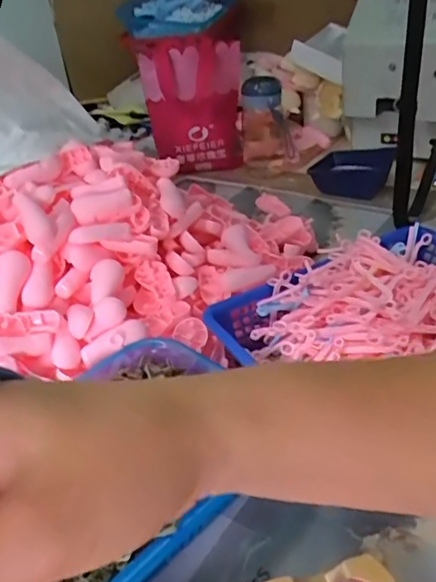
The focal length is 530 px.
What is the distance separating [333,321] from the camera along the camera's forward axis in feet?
1.589

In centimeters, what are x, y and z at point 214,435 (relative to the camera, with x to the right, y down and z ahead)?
(-0.1, 4.5, 16.8)

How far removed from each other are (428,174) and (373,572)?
0.660 metres

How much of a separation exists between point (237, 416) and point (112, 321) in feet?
1.161

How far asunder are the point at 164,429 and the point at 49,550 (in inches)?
1.71

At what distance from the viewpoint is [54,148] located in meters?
0.623

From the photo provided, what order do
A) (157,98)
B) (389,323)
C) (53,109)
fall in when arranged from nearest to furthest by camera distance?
1. (389,323)
2. (53,109)
3. (157,98)

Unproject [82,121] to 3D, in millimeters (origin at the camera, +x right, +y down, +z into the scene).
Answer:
(-185, -230, 720)

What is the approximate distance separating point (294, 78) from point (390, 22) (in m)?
0.208

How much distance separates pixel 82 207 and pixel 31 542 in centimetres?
48.2

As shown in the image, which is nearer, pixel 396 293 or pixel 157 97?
pixel 396 293

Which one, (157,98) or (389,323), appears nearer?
(389,323)

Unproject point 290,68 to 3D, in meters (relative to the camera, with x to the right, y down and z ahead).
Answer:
(0.131, -0.405, 0.973)

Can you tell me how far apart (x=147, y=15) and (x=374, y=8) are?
0.530 m

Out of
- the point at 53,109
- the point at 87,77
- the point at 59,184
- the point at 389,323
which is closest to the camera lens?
the point at 389,323

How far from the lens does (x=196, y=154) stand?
96.7 cm

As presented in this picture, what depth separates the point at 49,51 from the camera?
129.5 cm

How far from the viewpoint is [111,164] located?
0.605 m

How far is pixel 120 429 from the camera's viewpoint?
0.153m

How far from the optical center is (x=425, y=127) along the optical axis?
844 millimetres

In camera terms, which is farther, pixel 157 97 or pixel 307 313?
pixel 157 97

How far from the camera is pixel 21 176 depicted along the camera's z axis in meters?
0.576

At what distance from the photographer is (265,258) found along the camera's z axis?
2.003 ft
